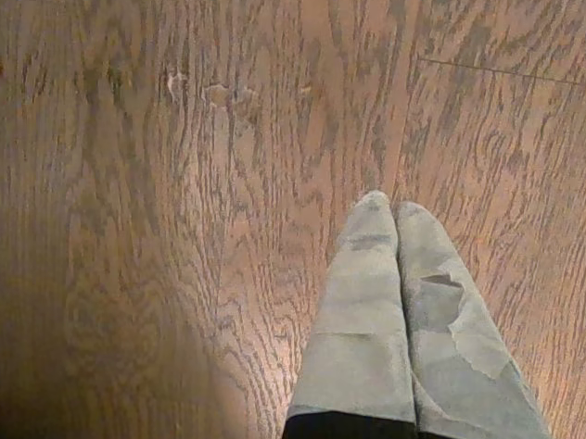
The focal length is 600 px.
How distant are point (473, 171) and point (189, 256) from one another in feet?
0.83

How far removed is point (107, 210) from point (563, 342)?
16.73 inches

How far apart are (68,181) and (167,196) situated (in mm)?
83

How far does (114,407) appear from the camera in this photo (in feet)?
1.87

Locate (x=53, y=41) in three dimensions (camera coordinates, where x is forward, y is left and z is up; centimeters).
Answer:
(47.8, 18.4, 13.7)

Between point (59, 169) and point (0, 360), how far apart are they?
0.646 feet

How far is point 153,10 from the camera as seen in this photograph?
0.47 metres

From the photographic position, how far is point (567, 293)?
51.4 cm

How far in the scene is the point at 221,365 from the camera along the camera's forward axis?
21.74 inches

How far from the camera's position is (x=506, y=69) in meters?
0.46

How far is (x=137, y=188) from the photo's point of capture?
50.9 centimetres

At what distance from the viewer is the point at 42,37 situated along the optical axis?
47.8cm

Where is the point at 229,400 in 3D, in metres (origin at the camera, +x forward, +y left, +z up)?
(0.563, 0.060, -0.173)

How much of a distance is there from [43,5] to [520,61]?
370mm

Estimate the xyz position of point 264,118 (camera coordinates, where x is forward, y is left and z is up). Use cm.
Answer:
(48.6, 2.2, 8.1)

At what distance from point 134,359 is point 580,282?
0.41 meters

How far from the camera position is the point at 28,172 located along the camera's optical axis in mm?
511

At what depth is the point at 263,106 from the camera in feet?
1.58

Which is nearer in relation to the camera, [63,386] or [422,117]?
[422,117]

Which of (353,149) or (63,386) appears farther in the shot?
(63,386)

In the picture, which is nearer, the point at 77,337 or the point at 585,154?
the point at 585,154
